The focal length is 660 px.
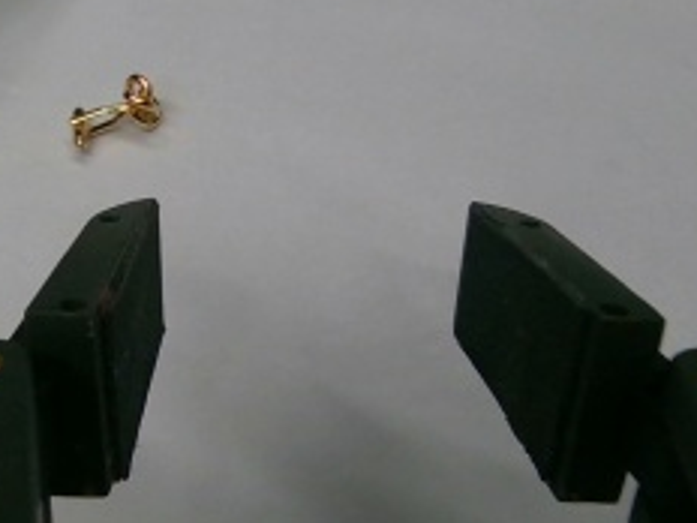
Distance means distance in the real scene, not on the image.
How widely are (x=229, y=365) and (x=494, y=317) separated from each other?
0.061 metres

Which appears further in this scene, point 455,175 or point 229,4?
point 229,4

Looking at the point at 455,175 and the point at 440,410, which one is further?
the point at 455,175

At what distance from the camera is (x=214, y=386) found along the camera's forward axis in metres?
0.131

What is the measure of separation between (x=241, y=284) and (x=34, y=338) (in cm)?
7.9

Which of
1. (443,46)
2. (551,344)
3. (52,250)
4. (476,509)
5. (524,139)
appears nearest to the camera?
(551,344)

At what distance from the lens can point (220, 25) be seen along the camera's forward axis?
20.0 centimetres

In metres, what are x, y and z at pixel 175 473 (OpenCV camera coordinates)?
(-0.032, 0.040, 0.121)

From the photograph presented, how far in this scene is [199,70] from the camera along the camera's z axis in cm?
18.8

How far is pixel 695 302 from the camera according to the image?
14.6cm

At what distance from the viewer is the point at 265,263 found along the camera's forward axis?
14.9cm

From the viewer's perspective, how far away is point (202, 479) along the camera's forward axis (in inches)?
4.75

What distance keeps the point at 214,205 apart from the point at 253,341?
0.039 metres

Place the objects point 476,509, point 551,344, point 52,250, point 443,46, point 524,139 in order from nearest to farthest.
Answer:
1. point 551,344
2. point 476,509
3. point 52,250
4. point 524,139
5. point 443,46

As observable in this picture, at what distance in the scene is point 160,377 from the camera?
13.2 centimetres

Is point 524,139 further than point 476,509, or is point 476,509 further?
point 524,139

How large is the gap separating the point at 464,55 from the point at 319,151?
5.6cm

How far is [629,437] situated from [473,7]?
160 mm

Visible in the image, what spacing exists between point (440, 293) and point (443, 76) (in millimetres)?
72

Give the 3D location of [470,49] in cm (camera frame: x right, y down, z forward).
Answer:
(3.5, -6.2, 19.3)

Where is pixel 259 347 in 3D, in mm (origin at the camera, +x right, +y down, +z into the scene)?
(-19, 18, 136)

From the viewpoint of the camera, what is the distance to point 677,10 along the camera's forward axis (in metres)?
0.204

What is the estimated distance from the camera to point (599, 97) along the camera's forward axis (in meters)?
0.182
